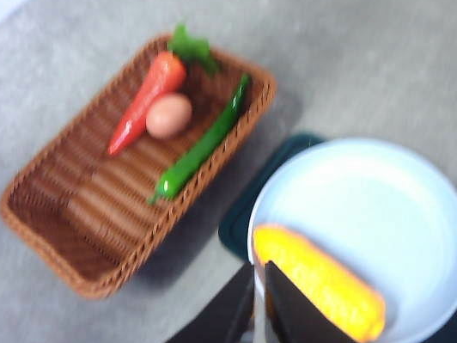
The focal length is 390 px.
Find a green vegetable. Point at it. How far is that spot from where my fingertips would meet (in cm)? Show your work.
Where the fingertips would meet: pixel (260, 272), depth: about 12.3 cm
Green vegetable: pixel (192, 49), depth: about 46.8 cm
Ahead = object depth - fingertip depth = 46.8 - 12.3 = 34.5 cm
Right of the fingertips: about -7.9 cm
Down from the fingertips: about -18.6 cm
Total distance = sqrt(ahead^2 + right^2 + down^2) = sqrt(34.5^2 + (-7.9)^2 + (-18.6)^2) = 40.0 cm
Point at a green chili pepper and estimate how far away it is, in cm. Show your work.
Location: (179, 174)
Edge pixels: (160, 197), (243, 94)
Span in pixels = sqrt((243 - 160)^2 + (197 - 94)^2) = 132 px
Physical span: about 15.0 cm
Depth = focal length * physical span / span in pixels = 390 * 15.0 / 132 = 44.3 cm
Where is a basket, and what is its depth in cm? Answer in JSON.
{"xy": [76, 205], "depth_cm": 47.0}
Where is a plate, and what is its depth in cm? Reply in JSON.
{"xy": [366, 198], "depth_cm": 40.0}
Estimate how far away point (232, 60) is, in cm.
45.6
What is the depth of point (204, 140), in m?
0.44
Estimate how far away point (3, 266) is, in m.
0.46
